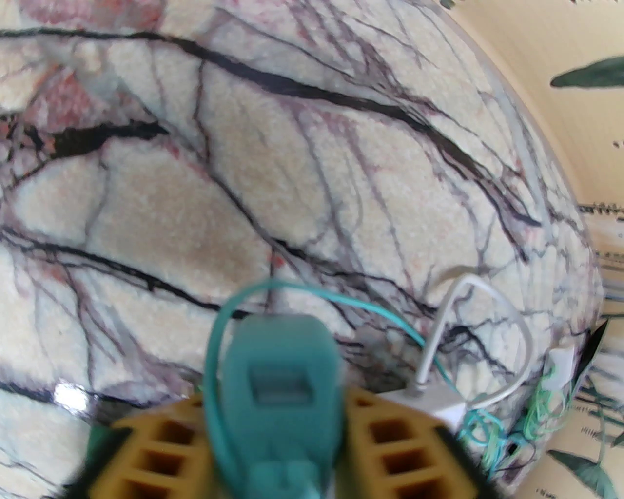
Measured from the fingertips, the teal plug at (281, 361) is 3.7 cm away.
